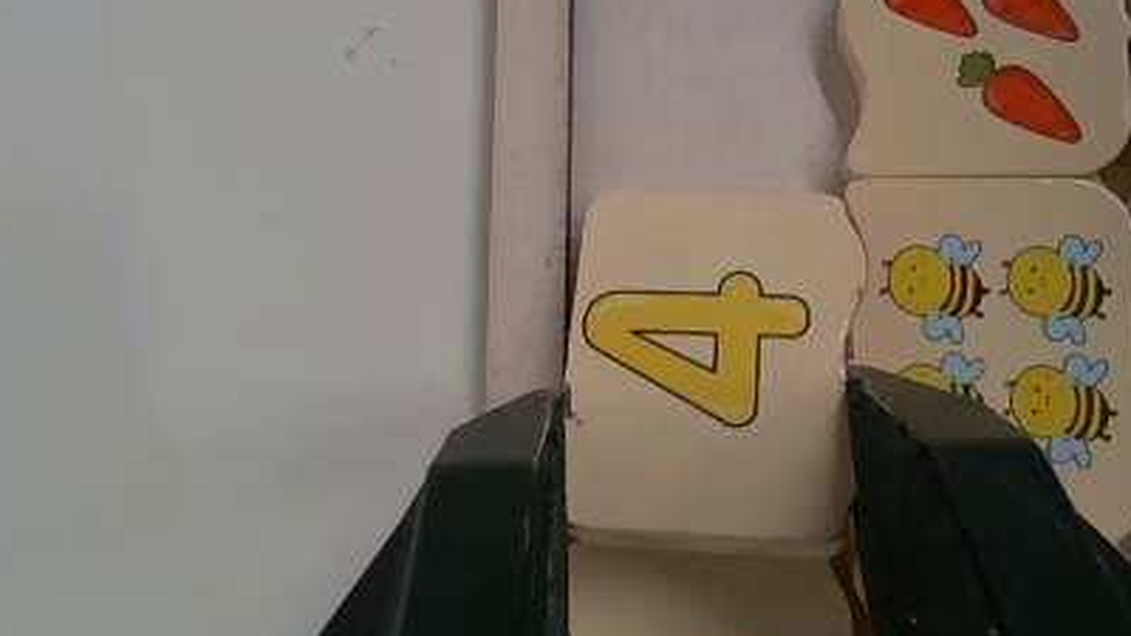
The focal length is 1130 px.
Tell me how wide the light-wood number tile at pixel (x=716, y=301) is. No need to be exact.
1in
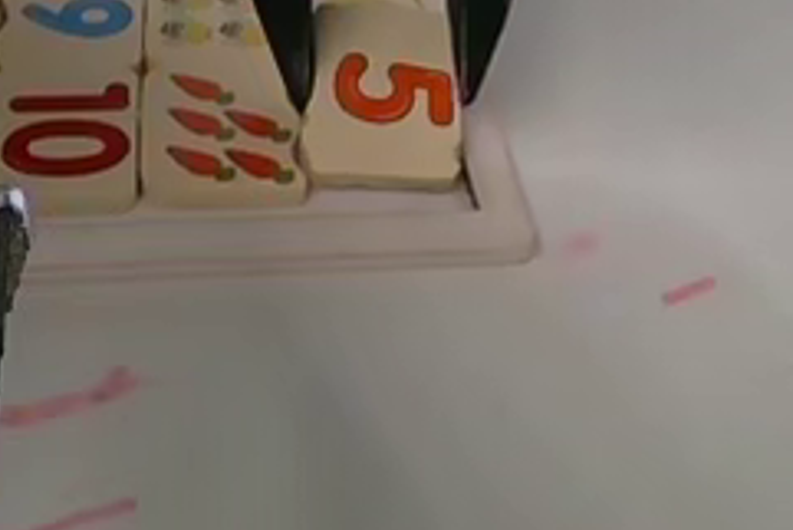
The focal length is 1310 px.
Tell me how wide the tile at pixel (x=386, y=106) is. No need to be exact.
1in
